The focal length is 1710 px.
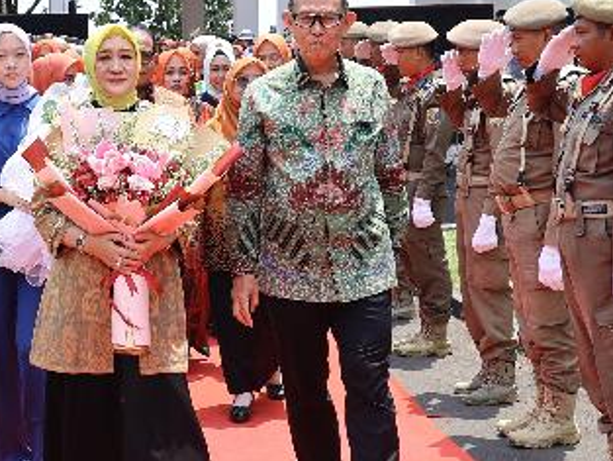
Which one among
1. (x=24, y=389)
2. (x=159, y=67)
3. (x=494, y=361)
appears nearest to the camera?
(x=24, y=389)

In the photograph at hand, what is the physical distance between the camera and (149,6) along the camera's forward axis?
2108 inches

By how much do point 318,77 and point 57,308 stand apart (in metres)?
1.33

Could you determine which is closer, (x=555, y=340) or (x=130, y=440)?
(x=130, y=440)

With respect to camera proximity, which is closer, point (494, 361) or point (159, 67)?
point (494, 361)

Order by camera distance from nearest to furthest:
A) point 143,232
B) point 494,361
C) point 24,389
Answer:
point 143,232 < point 24,389 < point 494,361

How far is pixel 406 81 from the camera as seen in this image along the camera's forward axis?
11.4 meters

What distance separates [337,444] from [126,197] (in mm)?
1306

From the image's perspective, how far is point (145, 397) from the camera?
644 centimetres

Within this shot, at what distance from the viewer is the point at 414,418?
9.12m

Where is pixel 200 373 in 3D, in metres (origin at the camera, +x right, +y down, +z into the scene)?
(-0.64, 0.87, 10.36)

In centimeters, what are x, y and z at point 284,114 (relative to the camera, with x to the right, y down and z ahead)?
(-8, -43, 647)

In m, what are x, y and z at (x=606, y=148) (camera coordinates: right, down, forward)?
(1.20, -0.33, 7.00)

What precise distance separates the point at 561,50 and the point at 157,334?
2.39 m

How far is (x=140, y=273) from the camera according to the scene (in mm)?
6381

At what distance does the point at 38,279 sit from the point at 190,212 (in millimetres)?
1057

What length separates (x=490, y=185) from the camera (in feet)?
28.4

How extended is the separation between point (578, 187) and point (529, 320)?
1407mm

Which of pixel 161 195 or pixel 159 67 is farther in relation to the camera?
pixel 159 67

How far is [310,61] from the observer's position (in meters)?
6.49

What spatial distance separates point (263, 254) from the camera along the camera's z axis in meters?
6.54

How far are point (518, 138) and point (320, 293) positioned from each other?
215 cm

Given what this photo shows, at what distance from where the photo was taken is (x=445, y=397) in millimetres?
9743
